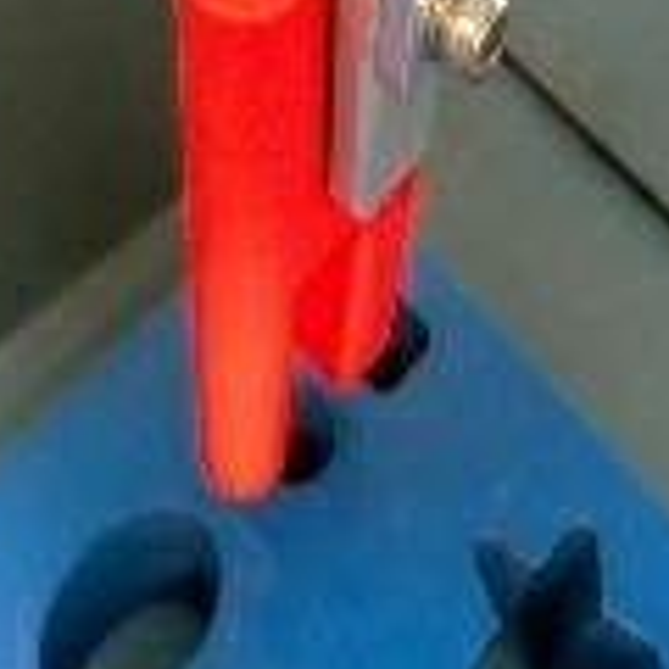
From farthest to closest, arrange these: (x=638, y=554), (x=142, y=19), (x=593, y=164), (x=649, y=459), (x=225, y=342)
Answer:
1. (x=593, y=164)
2. (x=649, y=459)
3. (x=142, y=19)
4. (x=638, y=554)
5. (x=225, y=342)

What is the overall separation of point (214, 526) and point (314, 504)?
2.4cm

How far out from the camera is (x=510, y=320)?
304mm

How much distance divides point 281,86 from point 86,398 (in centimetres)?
11.7

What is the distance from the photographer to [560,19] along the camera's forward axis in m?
0.342

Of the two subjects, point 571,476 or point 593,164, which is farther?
point 593,164

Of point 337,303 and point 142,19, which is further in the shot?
point 142,19

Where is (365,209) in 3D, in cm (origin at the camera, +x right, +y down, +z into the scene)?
(0.5, -1.5, 14.0)

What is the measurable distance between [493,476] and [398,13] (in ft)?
0.412

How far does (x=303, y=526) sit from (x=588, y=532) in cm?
7.0

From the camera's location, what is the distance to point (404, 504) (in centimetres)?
21.5

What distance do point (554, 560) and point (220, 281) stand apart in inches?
4.59

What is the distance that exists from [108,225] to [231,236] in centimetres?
16.6

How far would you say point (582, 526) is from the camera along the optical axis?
0.219m

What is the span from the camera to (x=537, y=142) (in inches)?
13.41

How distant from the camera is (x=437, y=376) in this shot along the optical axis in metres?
0.231

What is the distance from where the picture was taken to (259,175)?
0.421ft

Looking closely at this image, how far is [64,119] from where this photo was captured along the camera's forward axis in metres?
0.260

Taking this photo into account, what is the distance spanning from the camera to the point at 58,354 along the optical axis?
0.276 meters

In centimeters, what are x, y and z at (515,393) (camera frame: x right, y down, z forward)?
(4.7, 1.1, 23.2)

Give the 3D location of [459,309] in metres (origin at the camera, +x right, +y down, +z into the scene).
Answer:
(0.034, -0.005, 0.241)

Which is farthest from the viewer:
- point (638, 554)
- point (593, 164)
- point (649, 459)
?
point (593, 164)

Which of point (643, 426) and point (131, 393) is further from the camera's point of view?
point (643, 426)
